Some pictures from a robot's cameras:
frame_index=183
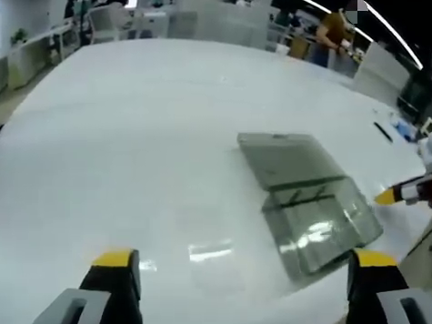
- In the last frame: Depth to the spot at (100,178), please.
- 24.8 centimeters
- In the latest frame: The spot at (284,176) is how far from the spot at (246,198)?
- 6.4 centimeters
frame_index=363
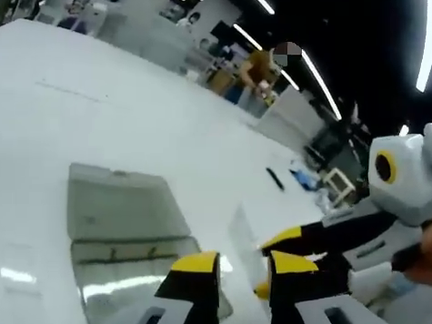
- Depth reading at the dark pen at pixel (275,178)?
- 73.4 centimeters
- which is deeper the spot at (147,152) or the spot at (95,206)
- the spot at (147,152)
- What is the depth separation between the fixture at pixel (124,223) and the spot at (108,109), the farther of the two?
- 18.3 centimeters
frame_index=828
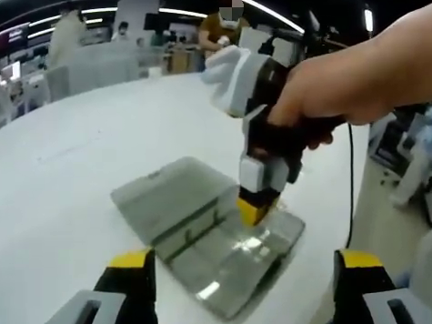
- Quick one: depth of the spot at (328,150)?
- 52.1 centimeters
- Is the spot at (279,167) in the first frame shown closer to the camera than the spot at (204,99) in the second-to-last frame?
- yes
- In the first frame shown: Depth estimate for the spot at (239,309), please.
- 16.1 centimeters
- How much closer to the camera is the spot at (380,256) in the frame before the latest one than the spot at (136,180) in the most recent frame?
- 20.9 centimeters
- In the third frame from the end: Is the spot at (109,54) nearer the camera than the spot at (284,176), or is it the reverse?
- the spot at (284,176)
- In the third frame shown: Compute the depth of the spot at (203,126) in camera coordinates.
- 54.3 centimeters
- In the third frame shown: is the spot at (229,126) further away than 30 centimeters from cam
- yes
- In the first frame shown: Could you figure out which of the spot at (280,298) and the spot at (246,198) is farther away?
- the spot at (246,198)
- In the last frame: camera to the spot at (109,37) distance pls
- 291.5 centimeters
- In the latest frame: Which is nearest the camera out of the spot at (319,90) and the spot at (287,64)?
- the spot at (319,90)
